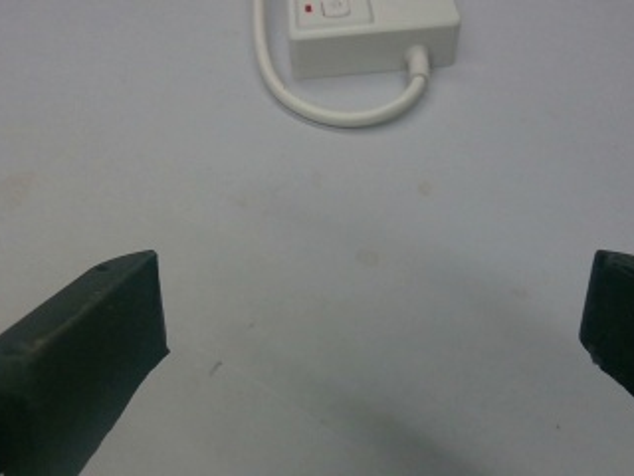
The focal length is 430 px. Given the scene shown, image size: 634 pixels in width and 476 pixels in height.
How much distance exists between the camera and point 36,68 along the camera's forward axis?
25.1 cm

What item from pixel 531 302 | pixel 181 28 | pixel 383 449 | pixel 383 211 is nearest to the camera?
pixel 383 449

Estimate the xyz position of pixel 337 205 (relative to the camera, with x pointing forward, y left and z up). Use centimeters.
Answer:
(18.6, -0.9, 1.4)

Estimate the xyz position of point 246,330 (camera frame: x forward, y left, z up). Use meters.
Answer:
(0.160, 0.026, -0.034)

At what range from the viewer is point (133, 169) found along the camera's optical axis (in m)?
0.205

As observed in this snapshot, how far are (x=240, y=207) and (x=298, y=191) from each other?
0.085ft

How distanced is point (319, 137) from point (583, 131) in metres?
0.123

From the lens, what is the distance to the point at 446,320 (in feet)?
0.513

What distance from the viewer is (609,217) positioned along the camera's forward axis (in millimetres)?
173

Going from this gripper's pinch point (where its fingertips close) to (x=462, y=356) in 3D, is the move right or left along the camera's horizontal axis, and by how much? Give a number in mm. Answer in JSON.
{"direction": "right", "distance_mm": 39}

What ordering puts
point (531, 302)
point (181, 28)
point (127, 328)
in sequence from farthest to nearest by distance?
point (181, 28) → point (531, 302) → point (127, 328)

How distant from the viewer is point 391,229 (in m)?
0.178

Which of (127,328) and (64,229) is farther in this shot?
(64,229)

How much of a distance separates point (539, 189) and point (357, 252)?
8.4cm

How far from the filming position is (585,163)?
187 millimetres

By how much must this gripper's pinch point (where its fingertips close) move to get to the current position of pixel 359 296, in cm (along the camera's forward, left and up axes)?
(5.2, -0.4, -1.6)

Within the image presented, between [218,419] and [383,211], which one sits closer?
[218,419]

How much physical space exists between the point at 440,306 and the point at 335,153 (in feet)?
0.280

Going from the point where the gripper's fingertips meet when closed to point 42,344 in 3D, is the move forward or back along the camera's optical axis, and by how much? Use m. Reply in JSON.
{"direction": "back", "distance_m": 0.052}

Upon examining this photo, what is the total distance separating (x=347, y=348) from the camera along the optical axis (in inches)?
6.07

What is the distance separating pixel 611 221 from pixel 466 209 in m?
0.058

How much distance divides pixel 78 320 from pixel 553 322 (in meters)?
0.151

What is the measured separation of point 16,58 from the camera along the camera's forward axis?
257 mm

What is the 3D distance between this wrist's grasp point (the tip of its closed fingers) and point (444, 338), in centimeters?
6.1

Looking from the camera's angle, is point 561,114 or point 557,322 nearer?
point 557,322

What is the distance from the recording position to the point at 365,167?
0.195 metres

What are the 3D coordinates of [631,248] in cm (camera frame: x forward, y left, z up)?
(16.5, -12.4, -0.4)
